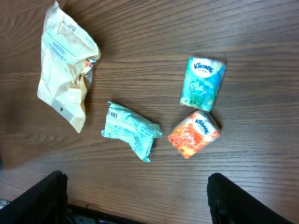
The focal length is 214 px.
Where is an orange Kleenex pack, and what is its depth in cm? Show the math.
Position in the image: (195, 133)
Edges: (175, 147), (213, 119)
Size in pixels = sqrt((213 - 175)**2 + (147 - 119)**2) = 47 px
Real size ~ 7.9 cm
Depth = focal length * real size / size in pixels = 214 * 7.9 / 47 = 36.0 cm
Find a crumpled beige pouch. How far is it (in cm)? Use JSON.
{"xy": [66, 66], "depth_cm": 36.7}
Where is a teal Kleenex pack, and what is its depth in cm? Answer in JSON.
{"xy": [203, 83], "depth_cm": 30.9}
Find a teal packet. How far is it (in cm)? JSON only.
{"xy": [132, 130], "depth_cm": 39.0}
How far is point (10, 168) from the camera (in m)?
0.658
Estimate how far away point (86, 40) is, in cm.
34.6
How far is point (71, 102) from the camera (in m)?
0.419
